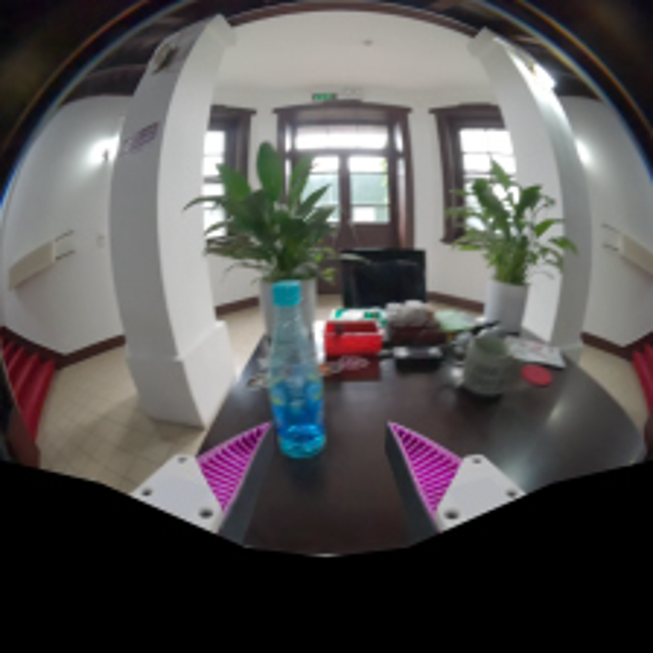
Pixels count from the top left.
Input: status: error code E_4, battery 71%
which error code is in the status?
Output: E_4
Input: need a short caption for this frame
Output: Dark table in a white-walled room
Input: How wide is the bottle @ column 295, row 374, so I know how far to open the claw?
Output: The real-world width of the bottle @ column 295, row 374 is close to 5.8 centimeters.
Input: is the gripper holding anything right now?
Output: No, the jaws are open and empty
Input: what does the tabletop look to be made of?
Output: It looks like dark, polished wood.
